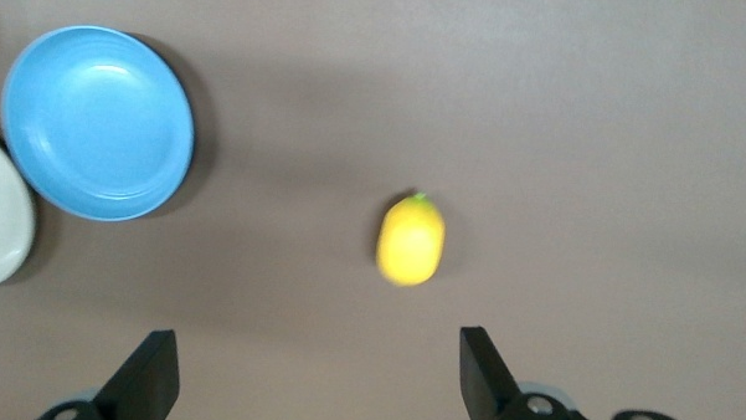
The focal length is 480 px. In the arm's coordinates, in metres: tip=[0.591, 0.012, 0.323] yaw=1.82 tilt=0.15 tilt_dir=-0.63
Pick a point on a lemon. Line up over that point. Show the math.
Lemon: pixel (411, 241)
Going straight down, the gripper lands at: (375, 150)
Offset right in the picture ≈ 0.035 m
Offset up in the picture ≈ -0.071 m
Picture right, in the arm's axes = (cos(yaw), sin(yaw)) = (cos(1.82), sin(1.82)) = (-0.247, 0.969)
Picture up, in the arm's axes = (-sin(yaw), cos(yaw)) = (-0.969, -0.247)
Move = offset right * picture right + offset up * picture up = 0.035 * (-0.247, 0.969) + (-0.071) * (-0.969, -0.247) = (0.060, 0.051) m
New position = tip + move = (0.591, 0.012) + (0.060, 0.051) = (0.651, 0.063) m
Distance to move = sqrt(0.060^2 + 0.051^2) = 0.079 m
Already lined up (within 0.02 m)? 0.079 >= 0.02, so no
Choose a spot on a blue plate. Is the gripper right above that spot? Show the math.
Blue plate: pixel (97, 124)
Going straight down, the gripper lands at: (375, 150)
Offset right in the picture ≈ -0.291 m
Offset up in the picture ≈ 0.027 m
Picture right, in the arm's axes = (cos(yaw), sin(yaw)) = (cos(1.82), sin(1.82)) = (-0.247, 0.969)
Picture up, in the arm's axes = (-sin(yaw), cos(yaw)) = (-0.969, -0.247)
Move = offset right * picture right + offset up * picture up = -0.291 * (-0.247, 0.969) + 0.027 * (-0.969, -0.247) = (0.046, -0.289) m
New position = tip + move = (0.591, 0.012) + (0.046, -0.289) = (0.637, -0.277) m
Distance to move = sqrt(0.046^2 + (-0.289)^2) = 0.293 m
Lined up (within 0.02 m)? 0.293 >= 0.02, so no
